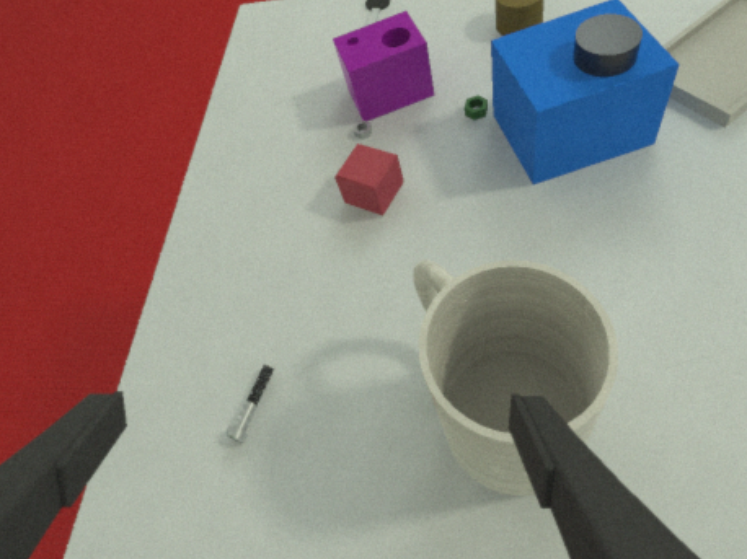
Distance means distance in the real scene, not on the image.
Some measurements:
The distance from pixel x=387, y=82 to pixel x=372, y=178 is 9.4 cm.
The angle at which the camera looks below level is 59 deg.
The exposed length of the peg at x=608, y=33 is 1.6 cm.
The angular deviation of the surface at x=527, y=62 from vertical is 90 deg.
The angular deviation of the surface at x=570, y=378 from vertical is 1 deg.
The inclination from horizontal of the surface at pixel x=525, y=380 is 0 deg.
